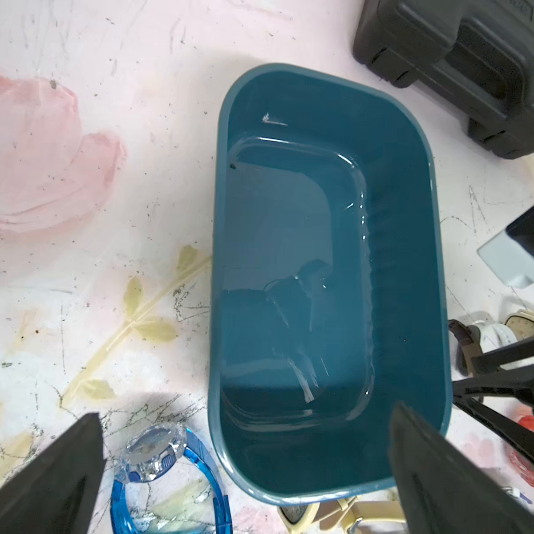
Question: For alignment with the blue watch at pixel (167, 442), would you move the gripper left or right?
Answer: left

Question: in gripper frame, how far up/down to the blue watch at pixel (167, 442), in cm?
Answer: down by 8.2

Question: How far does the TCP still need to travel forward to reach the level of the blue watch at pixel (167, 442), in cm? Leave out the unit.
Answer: 5.1

